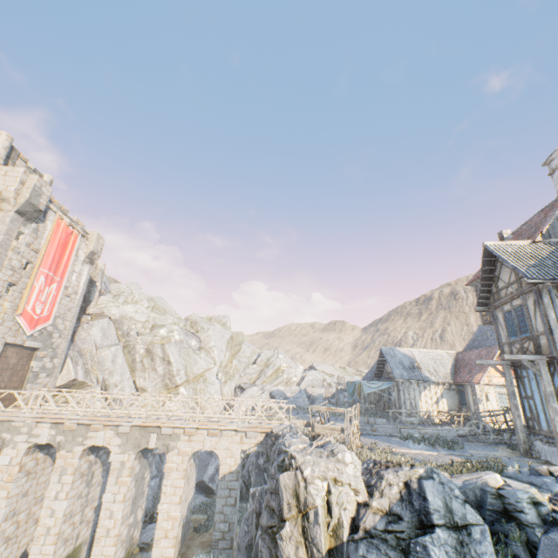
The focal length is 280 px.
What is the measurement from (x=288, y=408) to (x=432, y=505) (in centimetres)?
2347

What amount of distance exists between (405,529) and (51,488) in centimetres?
1812

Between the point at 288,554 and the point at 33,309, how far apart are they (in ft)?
71.0

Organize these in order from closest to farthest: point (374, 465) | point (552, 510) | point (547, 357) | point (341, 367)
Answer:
1. point (552, 510)
2. point (374, 465)
3. point (547, 357)
4. point (341, 367)

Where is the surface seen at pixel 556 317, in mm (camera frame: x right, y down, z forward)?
(11158, 1559, 11211)

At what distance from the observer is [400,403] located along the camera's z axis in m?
24.2

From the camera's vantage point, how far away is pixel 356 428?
11719 mm

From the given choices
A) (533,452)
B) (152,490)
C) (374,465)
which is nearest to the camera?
(374,465)

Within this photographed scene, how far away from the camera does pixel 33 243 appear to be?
63.7ft

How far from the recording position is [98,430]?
15945mm

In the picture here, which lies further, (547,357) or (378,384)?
(378,384)

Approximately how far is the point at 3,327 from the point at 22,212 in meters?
7.46

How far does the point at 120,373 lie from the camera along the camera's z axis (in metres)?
28.9

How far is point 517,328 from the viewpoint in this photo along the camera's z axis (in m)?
13.2

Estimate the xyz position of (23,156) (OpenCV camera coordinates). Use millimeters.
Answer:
(-21909, -10524, 23969)

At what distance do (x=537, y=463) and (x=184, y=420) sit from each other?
16871 millimetres

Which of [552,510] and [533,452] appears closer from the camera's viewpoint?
[552,510]

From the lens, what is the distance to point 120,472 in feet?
50.7

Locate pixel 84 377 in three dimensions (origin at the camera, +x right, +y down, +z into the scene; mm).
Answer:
(-17614, 8945, 25219)

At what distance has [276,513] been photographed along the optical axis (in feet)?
30.7

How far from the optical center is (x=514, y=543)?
21.1 ft

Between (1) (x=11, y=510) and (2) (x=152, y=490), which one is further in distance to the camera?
(2) (x=152, y=490)

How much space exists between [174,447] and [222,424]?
2.95 meters
